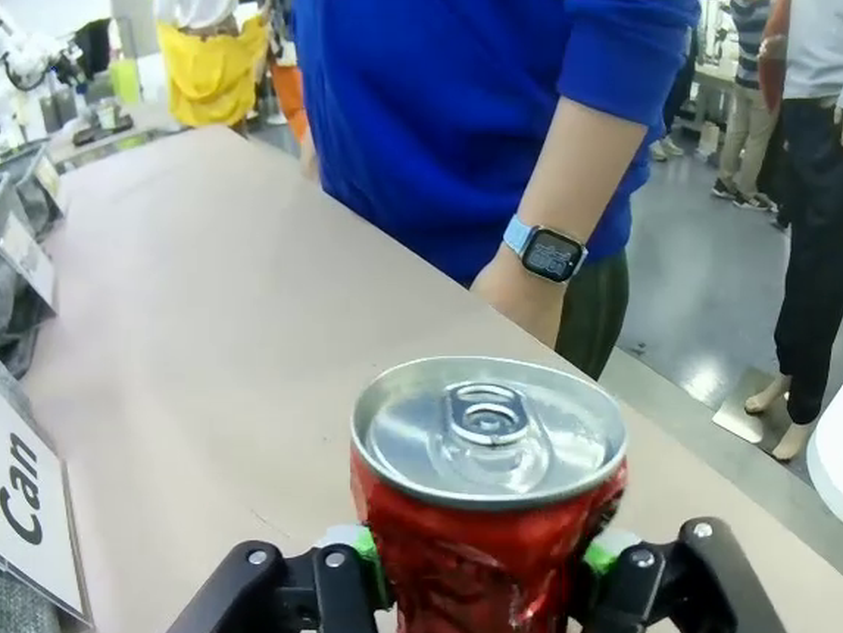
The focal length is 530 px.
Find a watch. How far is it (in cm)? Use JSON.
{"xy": [550, 255], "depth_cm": 37.0}
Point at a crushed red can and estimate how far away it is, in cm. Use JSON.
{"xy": [492, 468], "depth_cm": 10.1}
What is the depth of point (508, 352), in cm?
31.5
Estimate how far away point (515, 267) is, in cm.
38.7
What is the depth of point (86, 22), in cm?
348.3
